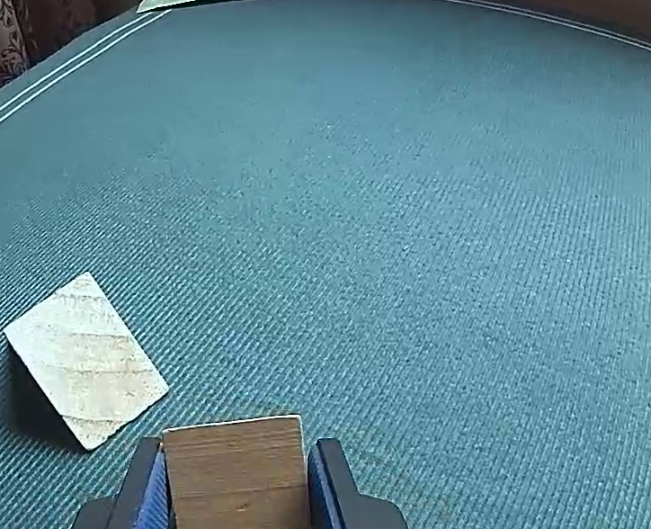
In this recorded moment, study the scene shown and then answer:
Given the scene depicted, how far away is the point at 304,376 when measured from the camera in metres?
0.15

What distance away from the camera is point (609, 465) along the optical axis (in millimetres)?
128

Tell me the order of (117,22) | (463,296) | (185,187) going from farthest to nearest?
(117,22), (185,187), (463,296)

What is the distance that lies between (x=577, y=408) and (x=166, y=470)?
0.11 metres

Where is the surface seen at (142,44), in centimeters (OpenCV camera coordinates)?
(-12.1, -15.4, 34.7)

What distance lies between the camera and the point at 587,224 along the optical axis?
7.75 inches

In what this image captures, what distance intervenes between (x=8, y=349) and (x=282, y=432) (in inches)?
4.32

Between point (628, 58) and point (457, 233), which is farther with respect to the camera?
point (628, 58)

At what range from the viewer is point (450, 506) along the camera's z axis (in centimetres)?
12.4

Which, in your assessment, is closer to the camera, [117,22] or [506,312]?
[506,312]

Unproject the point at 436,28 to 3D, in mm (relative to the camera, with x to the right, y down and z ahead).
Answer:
(76, -154, 337)

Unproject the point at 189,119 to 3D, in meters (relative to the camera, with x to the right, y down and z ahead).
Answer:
(-0.066, -0.073, 0.263)

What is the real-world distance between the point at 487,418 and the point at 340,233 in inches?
3.33

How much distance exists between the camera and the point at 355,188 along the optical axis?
0.703 feet

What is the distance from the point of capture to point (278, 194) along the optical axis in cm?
21.4

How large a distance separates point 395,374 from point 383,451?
24 millimetres

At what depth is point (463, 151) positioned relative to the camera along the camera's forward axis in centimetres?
23.1

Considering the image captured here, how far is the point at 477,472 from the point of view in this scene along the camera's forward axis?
13.0 centimetres

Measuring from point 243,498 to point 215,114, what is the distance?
0.662ft

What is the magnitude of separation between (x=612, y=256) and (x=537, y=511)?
10.3 cm

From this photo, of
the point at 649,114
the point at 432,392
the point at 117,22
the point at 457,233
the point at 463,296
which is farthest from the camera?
the point at 117,22

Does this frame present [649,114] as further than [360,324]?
Yes

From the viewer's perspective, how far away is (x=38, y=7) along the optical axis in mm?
574
